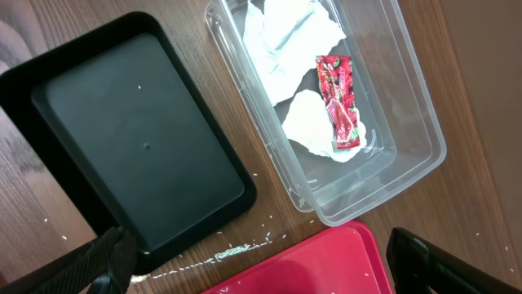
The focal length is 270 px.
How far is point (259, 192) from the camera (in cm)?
38.3
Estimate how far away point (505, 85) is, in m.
0.47
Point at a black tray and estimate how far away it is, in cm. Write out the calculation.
Location: (102, 102)
Opposite edges: (66, 43), (189, 247)
Span in pixels = sqrt((189 - 66)^2 + (247 - 43)^2) = 238 px
Physical span ≈ 28.4 cm
Depth = focal length * physical span / span in pixels = 270 * 28.4 / 238 = 32.2 cm
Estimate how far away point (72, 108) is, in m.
0.32
